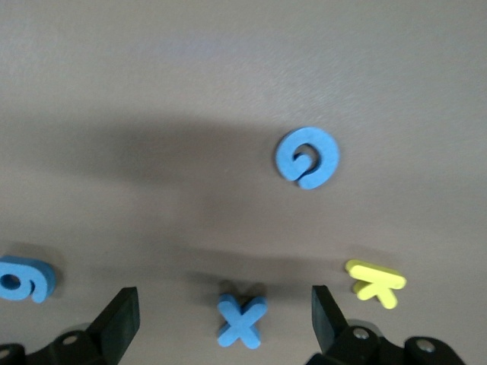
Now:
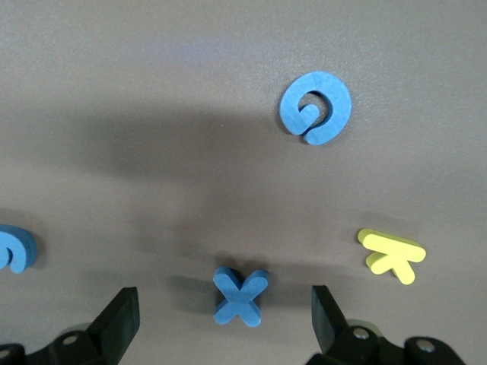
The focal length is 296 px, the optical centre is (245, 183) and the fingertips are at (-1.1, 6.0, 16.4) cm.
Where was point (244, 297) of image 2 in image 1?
[245, 322]
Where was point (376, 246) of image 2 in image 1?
[362, 275]
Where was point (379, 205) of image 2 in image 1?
[364, 239]
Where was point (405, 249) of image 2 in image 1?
[388, 278]
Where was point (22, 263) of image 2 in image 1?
[43, 293]
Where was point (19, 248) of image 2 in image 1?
[40, 279]
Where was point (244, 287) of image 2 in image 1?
[245, 312]
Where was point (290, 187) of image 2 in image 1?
[285, 223]
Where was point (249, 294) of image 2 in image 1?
[249, 319]
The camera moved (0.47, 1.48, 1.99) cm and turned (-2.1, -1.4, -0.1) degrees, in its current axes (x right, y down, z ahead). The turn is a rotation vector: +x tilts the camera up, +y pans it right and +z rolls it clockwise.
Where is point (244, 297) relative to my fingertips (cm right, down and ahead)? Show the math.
Same point in image 1: (245, 322)
Lens distortion: small
Without the rotation = (245, 322) rotated by (2.1, 1.4, 0.1) degrees = (252, 309)
Shift in y = 309 − 297 = 12 px
Pixels from centre = 309 − 183 = 126 px
Depth = (focal length × move down − pixels from centre × move ahead) ÷ shift = (296 × 1.48 − 126 × 1.99) ÷ 12 = (438.08 − 250.74) ÷ 12 = 187.34 ÷ 12 = 15.6 cm
Right of the camera = (x − centre x) × depth ÷ focal length = (244 − 245) × 15.6 ÷ 296 = -0.1 cm
Down from the camera = (y − centre y) × depth ÷ focal length = (297 − 183) × 15.6 ÷ 296 = 6.0 cm
From the fingertips = (right, down, depth) − fingertips = (-0.1, 6.0, 15.6) − (-1.1, 6.0, 16.4) = (1.0, 0.0, -0.8) cm
Between the fingers? yes
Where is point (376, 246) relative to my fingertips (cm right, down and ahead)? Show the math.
Same point in image 1: (362, 275)
Lens distortion: small
Without the rotation = (362, 275) rotated by (2.1, 1.4, 0.1) degrees = (369, 264)
Shift in y = 264 − 246 = 18 px
Pixels from centre = 264 − 183 = 81 px
Depth = (focal length × move down − pixels from centre × move ahead) ÷ shift = (296 × 1.48 − 81 × 1.99) ÷ 18 = (438.08 − 161.19) ÷ 18 = 276.89 ÷ 18 = 15.4 cm
Right of the camera = (x − centre x) × depth ÷ focal length = (376 − 245) × 15.4 ÷ 296 = 6.8 cm
Down from the camera = (y − centre y) × depth ÷ focal length = (246 − 183) × 15.4 ÷ 296 = 3.3 cm
From the fingertips = (right, down, depth) − fingertips = (6.8, 3.3, 15.4) − (-1.1, 6.0, 16.4) = (7.9, -2.7, -1.0) cm
Between the fingers? no
